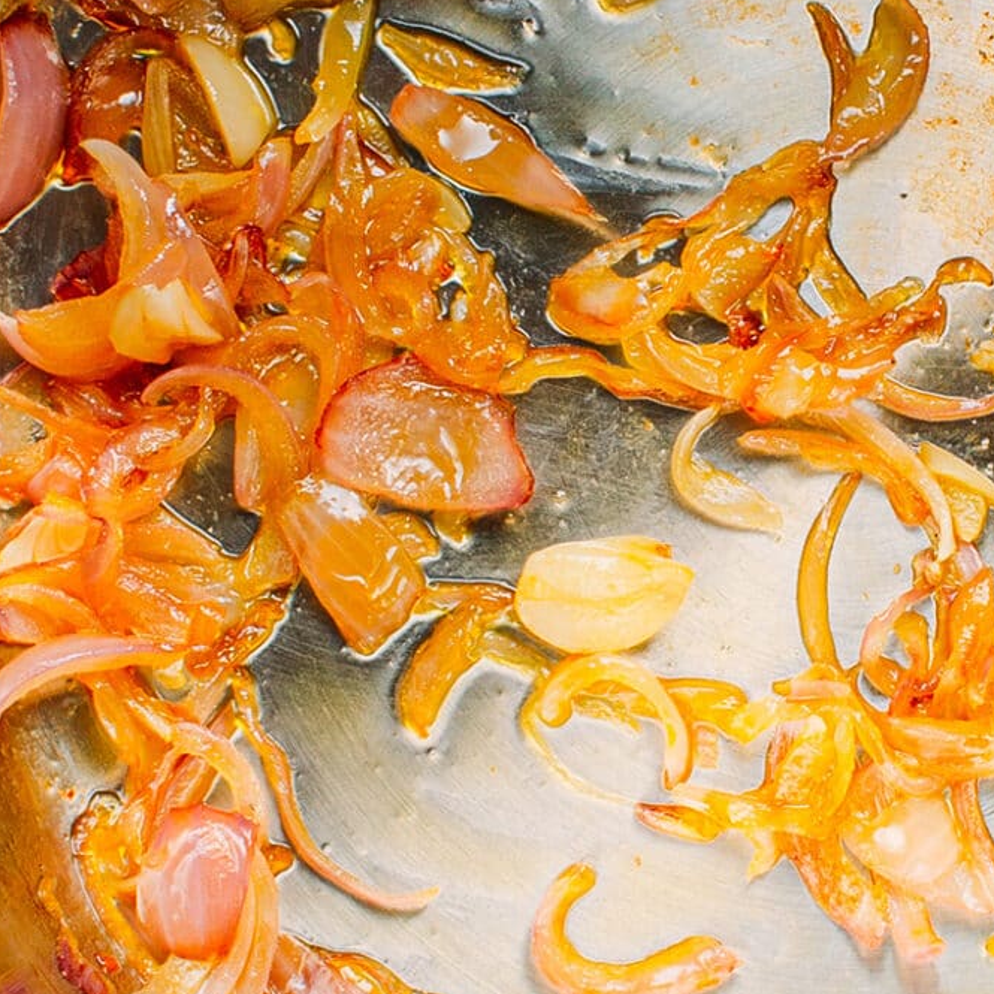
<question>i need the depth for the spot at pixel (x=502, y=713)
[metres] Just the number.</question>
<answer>0.309</answer>
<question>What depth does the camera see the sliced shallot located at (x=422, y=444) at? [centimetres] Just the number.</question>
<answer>30.6</answer>
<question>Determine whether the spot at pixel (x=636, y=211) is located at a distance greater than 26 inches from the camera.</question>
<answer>No</answer>
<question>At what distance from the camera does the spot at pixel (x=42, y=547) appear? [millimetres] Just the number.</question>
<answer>302</answer>
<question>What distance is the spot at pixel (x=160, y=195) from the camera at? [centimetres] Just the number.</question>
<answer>30.0</answer>
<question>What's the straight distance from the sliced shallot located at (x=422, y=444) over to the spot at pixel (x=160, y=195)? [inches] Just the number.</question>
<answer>1.7</answer>
